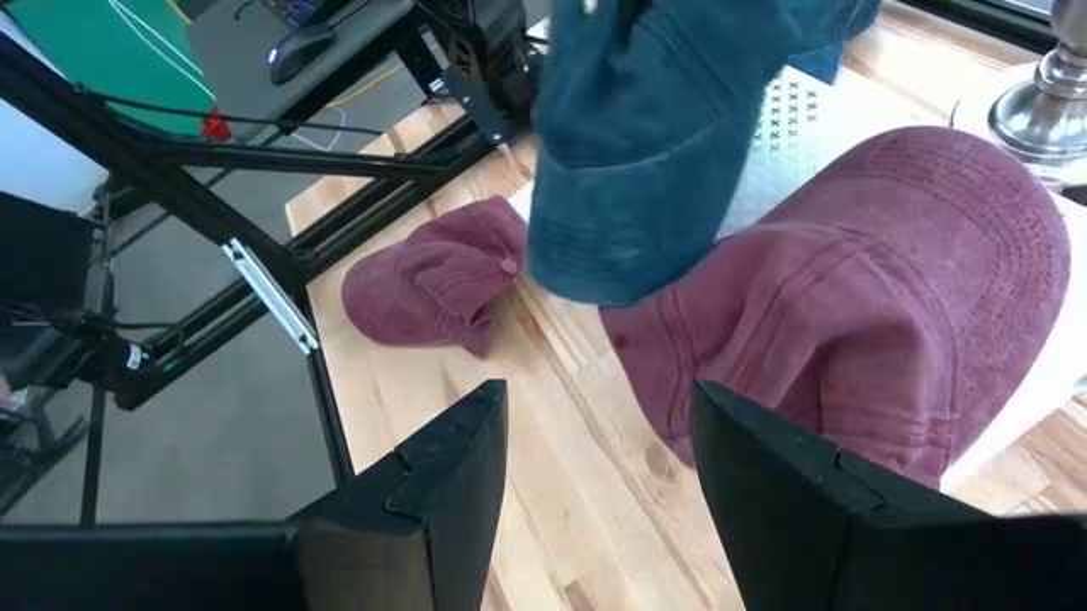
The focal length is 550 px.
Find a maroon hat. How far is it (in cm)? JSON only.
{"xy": [861, 313], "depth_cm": 22.4}
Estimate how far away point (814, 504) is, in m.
0.064
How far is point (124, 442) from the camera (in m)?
2.004
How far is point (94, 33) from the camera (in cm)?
207.1
